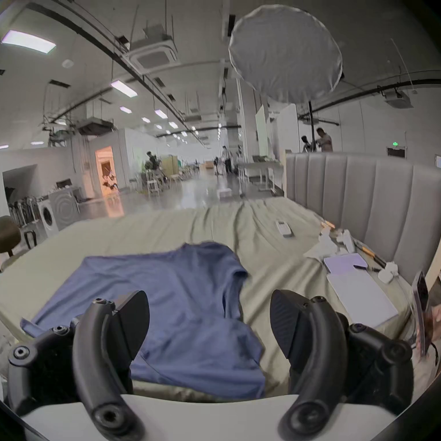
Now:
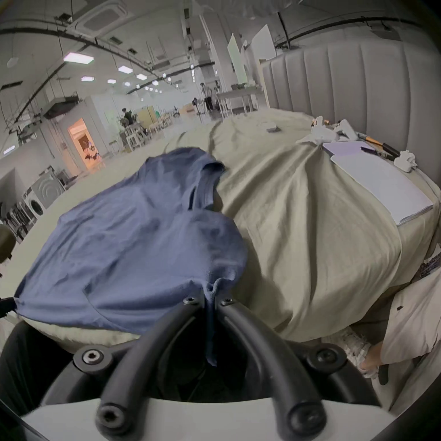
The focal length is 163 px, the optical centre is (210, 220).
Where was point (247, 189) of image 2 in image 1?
[263, 301]
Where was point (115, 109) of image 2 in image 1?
[143, 148]
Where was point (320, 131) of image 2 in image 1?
[325, 243]
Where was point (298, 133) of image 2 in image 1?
[307, 241]
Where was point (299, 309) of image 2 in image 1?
[282, 380]
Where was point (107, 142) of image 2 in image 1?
[128, 178]
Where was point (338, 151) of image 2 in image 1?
[334, 270]
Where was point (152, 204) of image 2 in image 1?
[189, 294]
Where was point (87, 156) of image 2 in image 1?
[105, 183]
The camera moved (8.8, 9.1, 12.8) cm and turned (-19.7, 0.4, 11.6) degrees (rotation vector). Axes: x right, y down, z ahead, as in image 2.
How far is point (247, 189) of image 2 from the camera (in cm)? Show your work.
Match in image 1: (263, 301)
Lens distortion: too large to triangulate
Estimated depth ≈ 26.7 cm
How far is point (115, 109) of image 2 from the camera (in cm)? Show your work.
Match in image 1: (143, 148)
Lens distortion: too large to triangulate
Estimated depth ≈ 544.1 cm
